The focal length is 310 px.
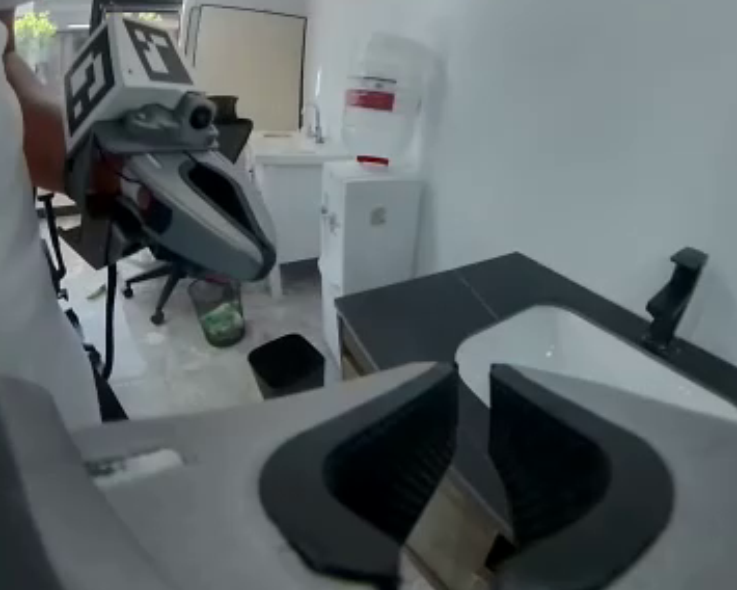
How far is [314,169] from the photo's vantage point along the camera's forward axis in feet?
5.281

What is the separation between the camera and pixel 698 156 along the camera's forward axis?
0.945 feet

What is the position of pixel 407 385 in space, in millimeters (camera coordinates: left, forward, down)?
(-12, 104, 29)

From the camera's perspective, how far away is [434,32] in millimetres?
803

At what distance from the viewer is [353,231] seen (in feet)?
3.426

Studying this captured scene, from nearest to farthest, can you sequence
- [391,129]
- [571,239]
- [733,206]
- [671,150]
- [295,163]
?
[733,206]
[671,150]
[571,239]
[391,129]
[295,163]

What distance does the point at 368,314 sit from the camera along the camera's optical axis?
21.05 inches

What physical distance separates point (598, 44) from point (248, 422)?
2.440ft

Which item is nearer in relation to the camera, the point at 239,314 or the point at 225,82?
the point at 239,314

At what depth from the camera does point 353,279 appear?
45.15 inches

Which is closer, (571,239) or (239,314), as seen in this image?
(571,239)

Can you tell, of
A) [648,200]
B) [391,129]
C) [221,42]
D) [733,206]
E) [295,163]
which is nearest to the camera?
[733,206]

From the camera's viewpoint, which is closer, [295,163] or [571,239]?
[571,239]

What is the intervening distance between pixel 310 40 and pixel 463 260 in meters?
2.489

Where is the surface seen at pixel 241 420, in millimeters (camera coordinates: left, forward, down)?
(32, 82, 32)

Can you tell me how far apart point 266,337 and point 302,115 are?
214.3 centimetres

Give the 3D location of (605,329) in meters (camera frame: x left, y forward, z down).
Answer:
(-0.411, 0.471, 0.086)

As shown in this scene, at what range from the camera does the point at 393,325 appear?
1.688 ft

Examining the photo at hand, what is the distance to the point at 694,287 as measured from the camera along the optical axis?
0.331 m

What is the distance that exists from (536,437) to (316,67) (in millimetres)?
2714

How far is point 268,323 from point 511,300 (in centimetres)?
140.8

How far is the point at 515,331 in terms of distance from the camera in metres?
0.525

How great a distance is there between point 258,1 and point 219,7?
36.8 cm
